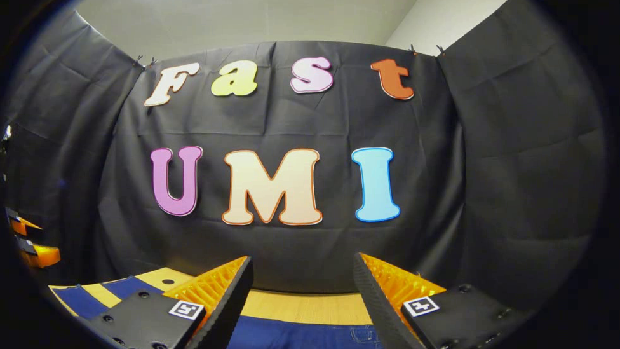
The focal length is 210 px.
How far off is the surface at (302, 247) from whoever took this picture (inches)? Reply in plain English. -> From the viewpoint of this photo, the surface at (302, 247) is 24.5 in away.
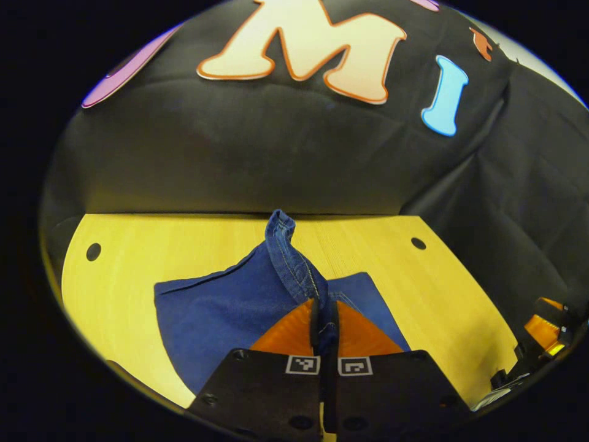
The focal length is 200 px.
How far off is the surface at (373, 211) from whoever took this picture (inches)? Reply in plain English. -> From the viewpoint of this photo, the surface at (373, 211) is 21.4 in away.
